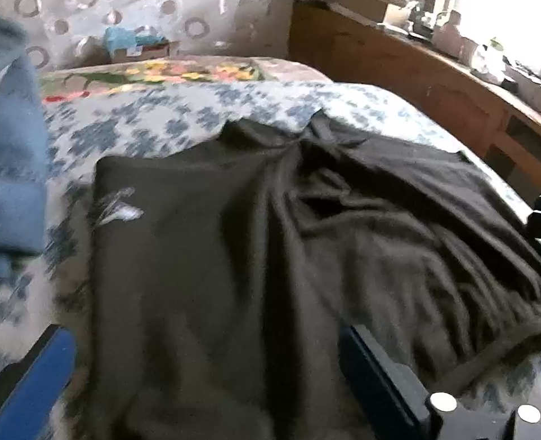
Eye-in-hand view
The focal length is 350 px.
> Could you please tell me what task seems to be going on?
The robot appears to be handling or folding a dark garment laid out on a bed.
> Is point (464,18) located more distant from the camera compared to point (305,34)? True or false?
False
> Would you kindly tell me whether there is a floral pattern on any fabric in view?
Yes, there is fabric with a blue and white floral pattern.
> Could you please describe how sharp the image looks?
Somewhat soft and blurry
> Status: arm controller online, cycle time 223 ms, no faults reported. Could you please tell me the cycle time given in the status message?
223 ms
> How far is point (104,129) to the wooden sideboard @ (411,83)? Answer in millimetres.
1464
